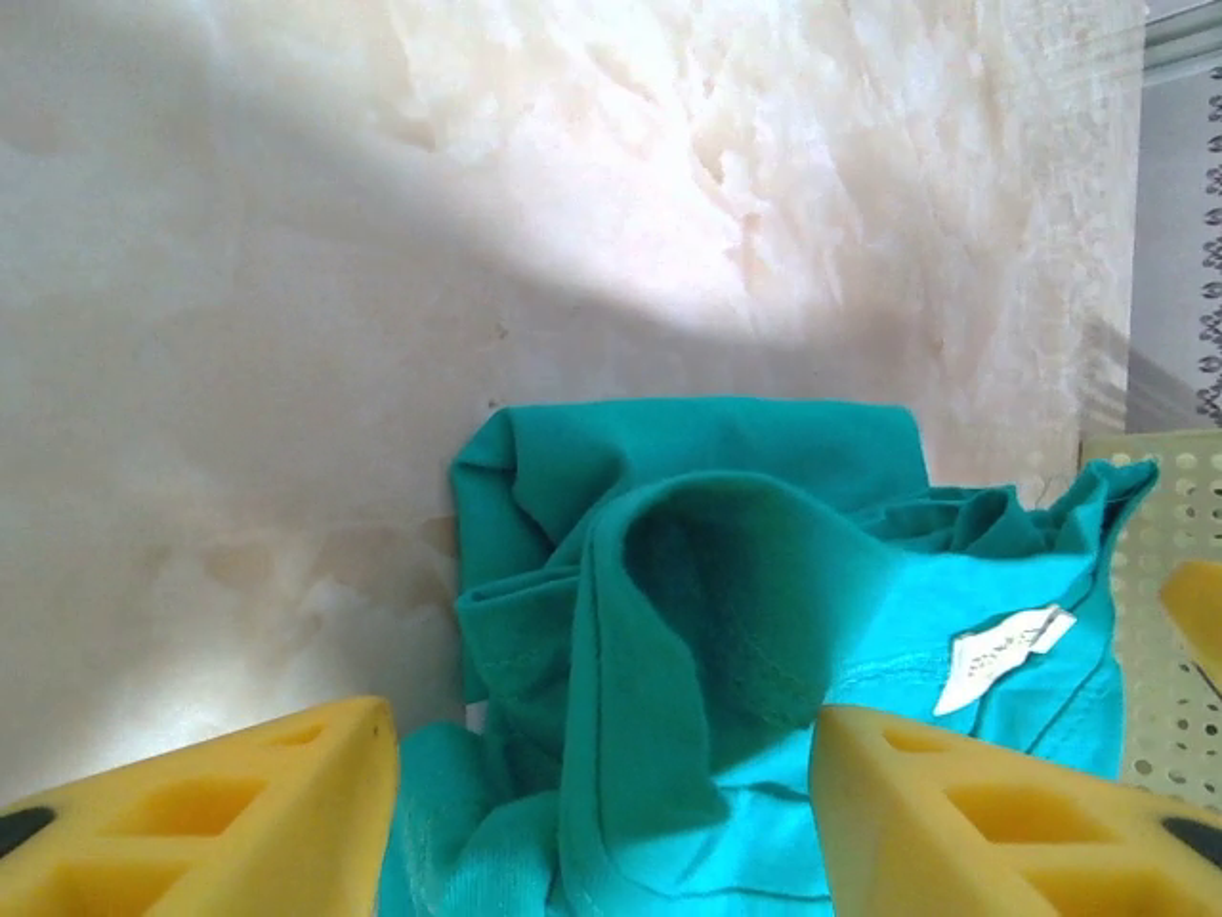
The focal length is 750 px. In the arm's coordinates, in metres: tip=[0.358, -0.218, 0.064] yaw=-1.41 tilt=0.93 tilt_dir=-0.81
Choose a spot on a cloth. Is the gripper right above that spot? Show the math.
Cloth: at (690, 574)
Going straight down, the gripper lands at: (604, 739)
Error right in the image ≈ 0.020 m
Error up in the image ≈ 0.018 m
Image right, in the arm's axes = (cos(yaw), sin(yaw)) = (cos(-1.41), sin(-1.41)) = (0.160, -0.987)
Image up, in the arm's axes = (-sin(yaw), cos(yaw)) = (0.987, 0.160)
Move = error right × image right + error up × image up = 0.020 × (0.160, -0.987) + 0.018 × (0.987, 0.160) = (0.021, -0.017) m
Target = tip + move = (0.358, -0.218) + (0.021, -0.017) = (0.379, -0.235) m
Distance to move = √(0.021² + (-0.017)²) = 0.027 m
Lined up (within 0.02 m)? 0.027 ≥ 0.02, so no
